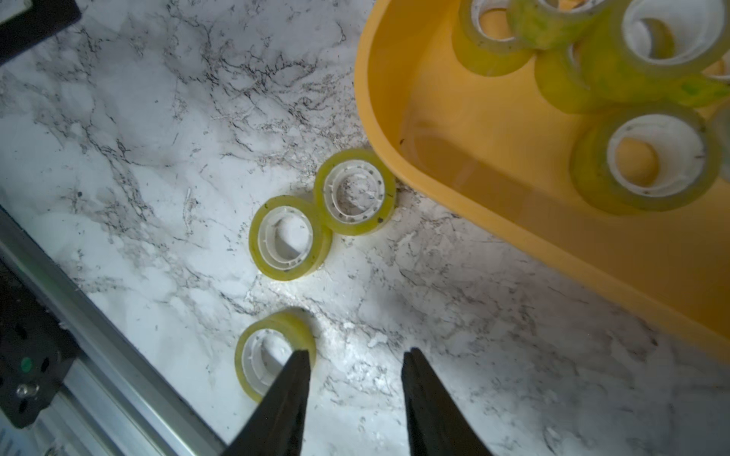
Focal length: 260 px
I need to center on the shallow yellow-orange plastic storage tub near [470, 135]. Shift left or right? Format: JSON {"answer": "right"}
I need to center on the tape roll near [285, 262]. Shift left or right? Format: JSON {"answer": "left"}
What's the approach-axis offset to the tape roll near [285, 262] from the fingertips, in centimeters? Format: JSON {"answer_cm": 6.8}
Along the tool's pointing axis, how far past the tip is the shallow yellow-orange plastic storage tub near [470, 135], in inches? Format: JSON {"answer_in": 3.8}
